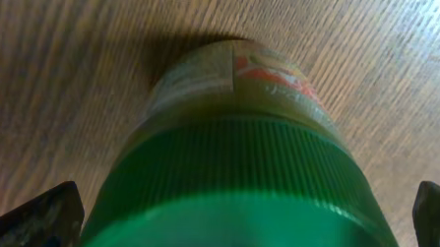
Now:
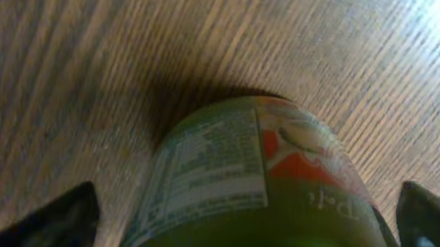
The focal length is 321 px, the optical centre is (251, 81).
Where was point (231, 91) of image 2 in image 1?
[215, 37]
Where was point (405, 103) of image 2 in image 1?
[362, 48]
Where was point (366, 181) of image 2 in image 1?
[336, 120]
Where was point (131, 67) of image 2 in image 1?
[131, 20]
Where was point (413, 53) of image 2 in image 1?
[366, 2]
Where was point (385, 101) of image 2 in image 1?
[346, 46]
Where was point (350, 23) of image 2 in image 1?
out of view
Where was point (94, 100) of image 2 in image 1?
[101, 50]
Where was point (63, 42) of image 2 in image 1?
[75, 0]
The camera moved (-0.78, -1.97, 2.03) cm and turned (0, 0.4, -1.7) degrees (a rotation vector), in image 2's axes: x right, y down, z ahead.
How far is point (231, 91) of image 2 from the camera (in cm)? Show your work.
Match in image 1: (215, 37)
Lens distortion: small
Without the rotation = (215, 37) rotated by (0, -0.4, 1.7) degrees = (214, 36)
Disparity in y = 36 − 91 = -55 px
Pixels from centre = 36 − 81 = -45 px
Depth = (focal length × move down − pixels from centre × move ahead) ÷ disparity = (321 × (-1.97) − (-45) × 2.03) ÷ (-55) = (-632.37 − (-91.35)) ÷ (-55) = -541.02 ÷ (-55) = 9.8 cm
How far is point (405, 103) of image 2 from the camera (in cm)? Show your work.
Match in image 1: (362, 48)
Lens distortion: small
Without the rotation = (362, 48) rotated by (0, -0.4, 1.7) degrees = (360, 51)
Disparity in y = 51 − 103 = -52 px
Pixels from centre = 51 − 81 = -30 px
Depth = (focal length × move down − pixels from centre × move ahead) ÷ disparity = (321 × (-1.97) − (-30) × 2.03) ÷ (-52) = (-632.37 − (-60.9)) ÷ (-52) = -571.47 ÷ (-52) = 11.0 cm
